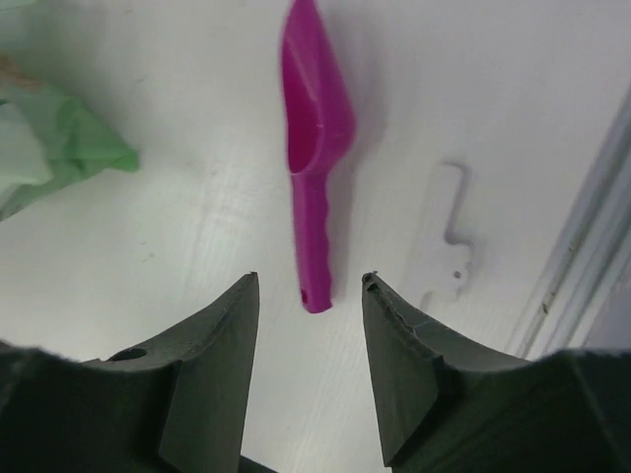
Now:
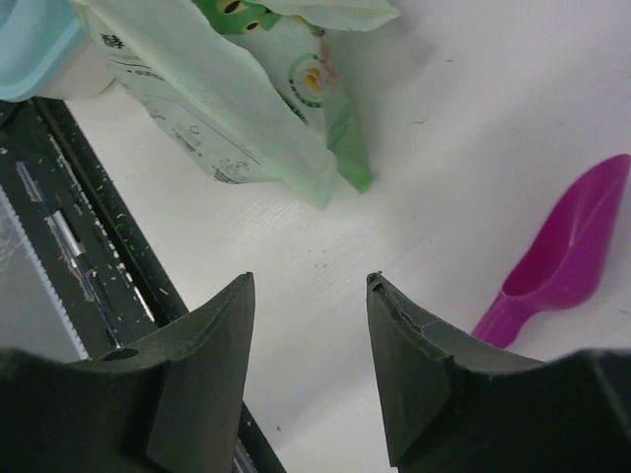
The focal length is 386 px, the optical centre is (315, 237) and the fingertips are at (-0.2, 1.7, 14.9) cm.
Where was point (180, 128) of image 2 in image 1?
out of view
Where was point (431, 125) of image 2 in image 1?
[151, 78]
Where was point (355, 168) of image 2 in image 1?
[111, 153]
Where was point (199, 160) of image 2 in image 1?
out of view
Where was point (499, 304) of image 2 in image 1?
[298, 186]
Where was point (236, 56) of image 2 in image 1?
out of view
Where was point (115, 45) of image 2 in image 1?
out of view
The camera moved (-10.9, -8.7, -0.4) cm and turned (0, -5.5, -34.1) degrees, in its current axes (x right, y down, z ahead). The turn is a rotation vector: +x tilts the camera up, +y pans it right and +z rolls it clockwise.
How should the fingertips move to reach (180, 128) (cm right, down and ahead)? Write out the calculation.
Same point in image 1: out of view, so can't triangulate
Depth: about 29.7 cm
Right of the camera = (x - centre x) * depth / focal length = (180 - 315) * 29.7 / 386 = -10.4 cm
Down from the camera = (y - centre y) * depth / focal length = (128 - 237) * 29.7 / 386 = -8.4 cm
Offset = (right, down, depth) - fingertips = (-10.4, -8.4, 29.7) - (-0.2, 1.7, 14.9) = (-10.2, -10.1, 14.8) cm
Between the fingers? no
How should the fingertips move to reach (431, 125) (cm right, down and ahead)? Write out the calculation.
Same point in image 1: (151, 78)
Lens distortion: small
Without the rotation = (151, 78) rotated by (0, 5.5, 34.1) degrees = (304, 29)
Parallax in x = 304 - 431 = -127 px
Pixels from centre = 304 - 315 = -11 px
Depth = (focal length * move right - pixels from centre * move ahead) / parallax = (386 * (-10.9) - (-11) * (-0.4)) / (-127) = (-4207.4 - 4.4) / (-127) = -4211.8 / (-127) = 33.2 cm
Right of the camera = (x - centre x) * depth / focal length = (431 - 315) * 33.2 / 386 = 10.0 cm
Down from the camera = (y - centre y) * depth / focal length = (125 - 237) * 33.2 / 386 = -9.6 cm
Offset = (right, down, depth) - fingertips = (10.0, -9.6, 33.2) - (-0.2, 1.7, 14.9) = (10.2, -11.3, 18.3) cm
Between the fingers? no
